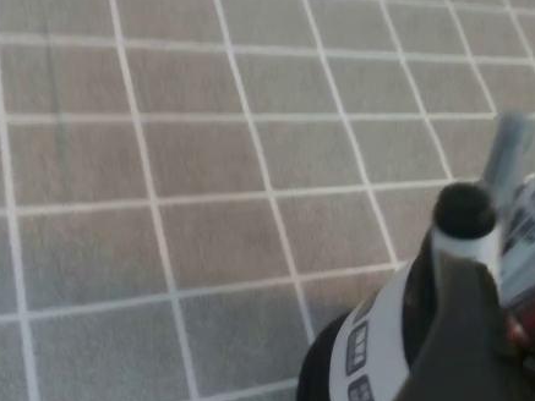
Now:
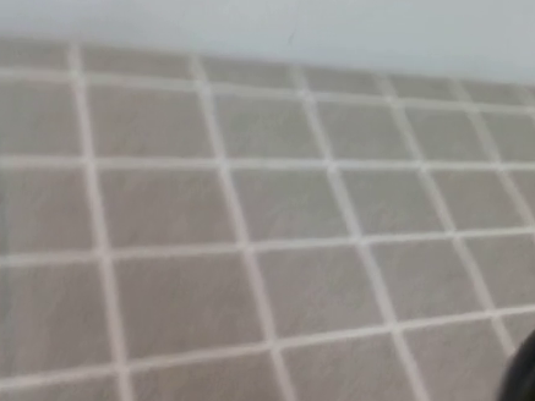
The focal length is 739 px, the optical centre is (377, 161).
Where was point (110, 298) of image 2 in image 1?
[142, 152]
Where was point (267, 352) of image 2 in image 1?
[265, 199]
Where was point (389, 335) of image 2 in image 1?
[364, 193]
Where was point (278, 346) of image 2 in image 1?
[273, 195]
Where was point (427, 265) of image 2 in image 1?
[399, 140]
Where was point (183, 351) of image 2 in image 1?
[199, 194]
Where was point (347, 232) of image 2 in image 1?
[333, 110]
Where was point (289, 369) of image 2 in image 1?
[282, 213]
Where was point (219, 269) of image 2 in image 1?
[227, 134]
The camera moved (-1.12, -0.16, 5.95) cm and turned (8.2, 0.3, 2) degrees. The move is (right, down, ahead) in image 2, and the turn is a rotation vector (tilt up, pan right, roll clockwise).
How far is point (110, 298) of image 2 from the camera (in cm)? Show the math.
In image 1: (142, 152)
Lens distortion: small
Without the rotation = (142, 152) rotated by (-8.2, -0.3, -2) degrees = (137, 267)
Shift in y = 267 − 298 = -31 px
Pixels from centre = 267 − 161 = 106 px
Depth = (focal length × move down − pixels from centre × move ahead) / shift = (739 × (-0.16) − 106 × 5.95) / (-31) = (-118.24 − 630.7) / (-31) = -748.94 / (-31) = 24.2 cm
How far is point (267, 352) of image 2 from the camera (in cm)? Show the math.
In image 1: (265, 199)
Lens distortion: small
Without the rotation = (265, 199) rotated by (-8.2, -0.3, -2) degrees = (262, 311)
Shift in y = 311 − 352 = -41 px
Pixels from centre = 311 − 161 = 150 px
Depth = (focal length × move down − pixels from centre × move ahead) / shift = (739 × (-0.16) − 150 × 5.95) / (-41) = (-118.24 − 892.5) / (-41) = -1010.74 / (-41) = 24.7 cm
